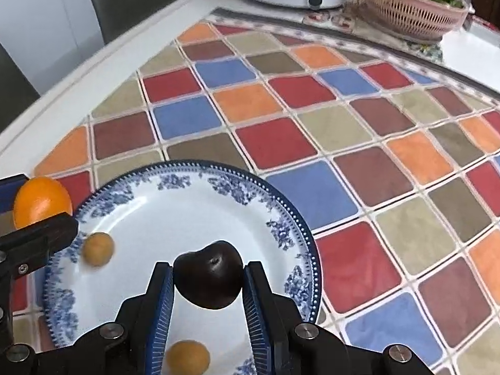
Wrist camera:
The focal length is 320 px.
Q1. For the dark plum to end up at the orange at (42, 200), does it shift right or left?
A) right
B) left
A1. B)

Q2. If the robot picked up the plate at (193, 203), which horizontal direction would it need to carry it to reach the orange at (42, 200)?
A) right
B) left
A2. B)

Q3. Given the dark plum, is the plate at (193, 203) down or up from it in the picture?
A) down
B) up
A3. B)

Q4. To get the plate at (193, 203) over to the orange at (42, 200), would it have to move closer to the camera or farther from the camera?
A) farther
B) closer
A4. B)

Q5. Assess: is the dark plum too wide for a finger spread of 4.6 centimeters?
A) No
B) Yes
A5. A)

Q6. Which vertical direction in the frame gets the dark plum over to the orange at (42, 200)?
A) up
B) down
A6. A)

